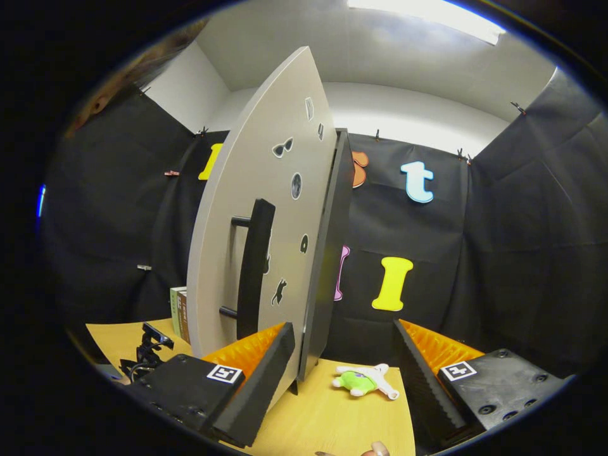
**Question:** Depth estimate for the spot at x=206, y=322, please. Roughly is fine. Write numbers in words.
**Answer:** Thirteen centimetres.

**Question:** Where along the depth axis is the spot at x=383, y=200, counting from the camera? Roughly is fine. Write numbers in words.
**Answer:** Ninety-eight centimetres.

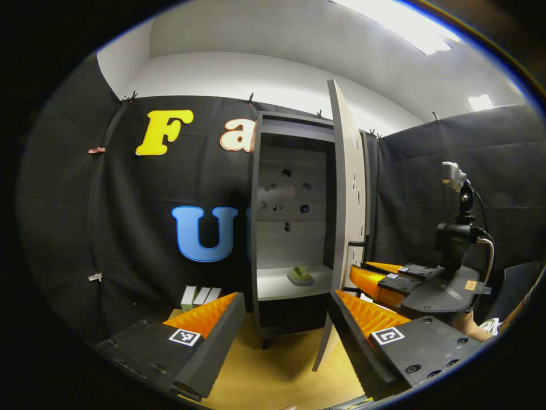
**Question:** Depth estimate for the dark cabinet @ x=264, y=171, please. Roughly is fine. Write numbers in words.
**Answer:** Eighty centimetres.

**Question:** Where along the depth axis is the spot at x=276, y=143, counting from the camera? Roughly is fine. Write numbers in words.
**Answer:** Seventy centimetres.

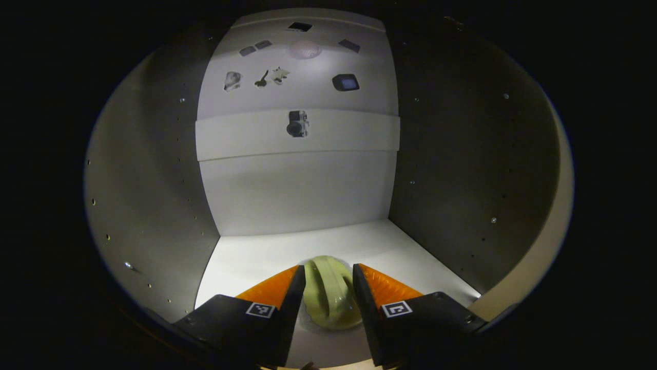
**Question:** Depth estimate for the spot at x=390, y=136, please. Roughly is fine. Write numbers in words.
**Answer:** Twenty-seven centimetres.

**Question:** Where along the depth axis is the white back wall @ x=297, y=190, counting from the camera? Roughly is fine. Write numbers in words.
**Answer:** Twenty-seven centimetres.

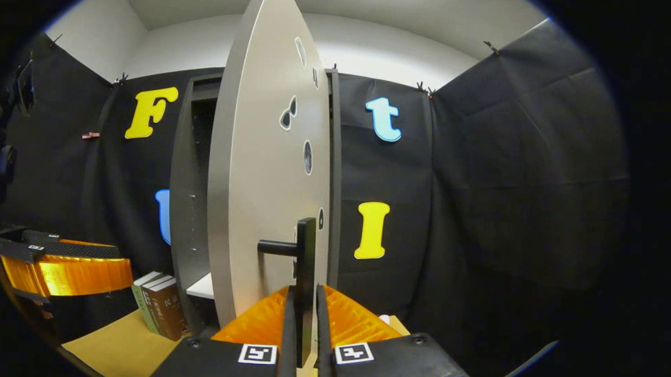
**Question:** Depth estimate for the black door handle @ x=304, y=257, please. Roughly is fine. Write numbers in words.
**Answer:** Thirteen centimetres.

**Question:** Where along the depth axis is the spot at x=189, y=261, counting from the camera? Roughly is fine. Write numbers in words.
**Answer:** Forty-four centimetres.

